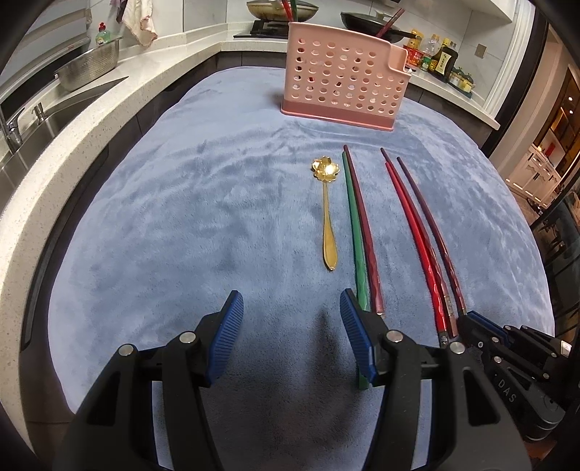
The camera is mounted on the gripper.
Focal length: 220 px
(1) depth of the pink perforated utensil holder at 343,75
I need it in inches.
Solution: 9.5 inches.
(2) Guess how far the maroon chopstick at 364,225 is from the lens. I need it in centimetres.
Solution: 19.0 centimetres.
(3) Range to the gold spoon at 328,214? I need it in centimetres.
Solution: 19.5 centimetres.
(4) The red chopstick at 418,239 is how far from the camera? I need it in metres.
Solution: 0.189 metres.
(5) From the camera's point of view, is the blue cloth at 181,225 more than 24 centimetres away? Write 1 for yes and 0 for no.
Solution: 0
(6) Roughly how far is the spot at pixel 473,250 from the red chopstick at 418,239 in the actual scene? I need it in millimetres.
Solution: 89 millimetres.
